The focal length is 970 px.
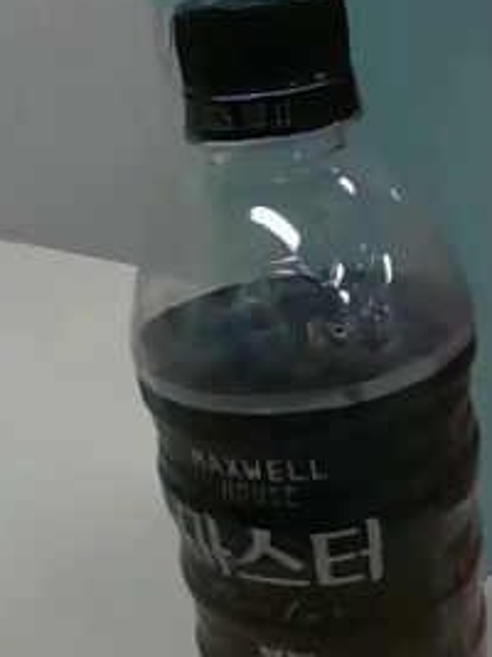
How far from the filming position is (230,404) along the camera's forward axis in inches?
6.67

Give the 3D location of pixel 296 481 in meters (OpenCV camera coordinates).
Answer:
(0.009, 0.028, 0.173)

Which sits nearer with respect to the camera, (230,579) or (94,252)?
(230,579)

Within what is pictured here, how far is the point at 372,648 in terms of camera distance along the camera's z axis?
0.620 feet

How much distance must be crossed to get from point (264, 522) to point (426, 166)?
0.109m

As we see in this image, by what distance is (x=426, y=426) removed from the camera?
0.175 metres

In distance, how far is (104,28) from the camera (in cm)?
162.2

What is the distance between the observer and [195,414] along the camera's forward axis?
175 mm

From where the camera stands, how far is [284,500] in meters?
0.175

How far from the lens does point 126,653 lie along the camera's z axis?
289 mm

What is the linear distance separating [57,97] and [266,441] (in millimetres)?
1488

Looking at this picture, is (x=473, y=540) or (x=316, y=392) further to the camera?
(x=473, y=540)

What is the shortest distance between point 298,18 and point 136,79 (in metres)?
1.577

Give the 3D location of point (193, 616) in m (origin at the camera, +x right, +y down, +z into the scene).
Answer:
(-0.017, 0.092, 0.300)

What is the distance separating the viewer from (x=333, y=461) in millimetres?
170

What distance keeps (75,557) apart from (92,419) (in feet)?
0.340

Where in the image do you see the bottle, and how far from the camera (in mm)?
(313, 441), 168 mm

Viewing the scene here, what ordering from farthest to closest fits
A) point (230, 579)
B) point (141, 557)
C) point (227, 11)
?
point (141, 557), point (230, 579), point (227, 11)
